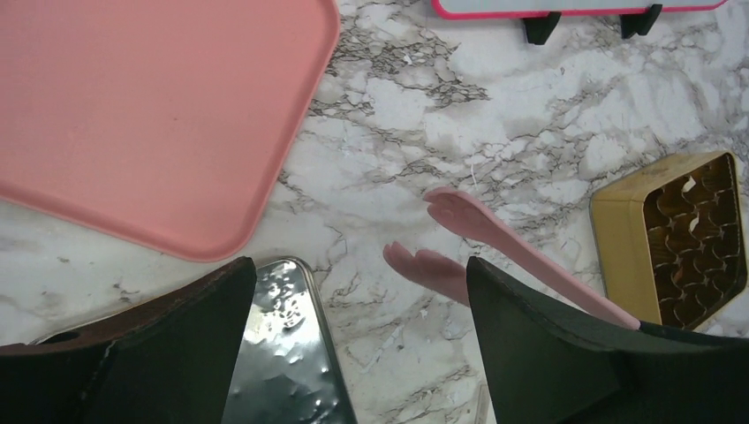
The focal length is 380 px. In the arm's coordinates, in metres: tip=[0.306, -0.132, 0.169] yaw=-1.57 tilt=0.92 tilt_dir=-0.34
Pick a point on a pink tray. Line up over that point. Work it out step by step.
Pink tray: pixel (157, 90)
Where the gripper would land: (282, 237)
Error right in the image ≈ -0.083 m
Error up in the image ≈ 0.099 m
Image right, in the arm's axes = (cos(yaw), sin(yaw)) = (cos(-1.57), sin(-1.57)) = (0.001, -1.000)
Image up, in the arm's axes = (-sin(yaw), cos(yaw)) = (1.000, 0.001)
Move = error right · image right + error up · image up = -0.083 · (0.001, -1.000) + 0.099 · (1.000, 0.001) = (0.099, 0.083) m
New position = tip + move = (0.306, -0.132) + (0.099, 0.083) = (0.405, -0.049) m
Length of the move = √(0.099² + 0.083²) = 0.129 m
Lined up to begin with (within 0.02 m)? 0.129 ≥ 0.02, so no
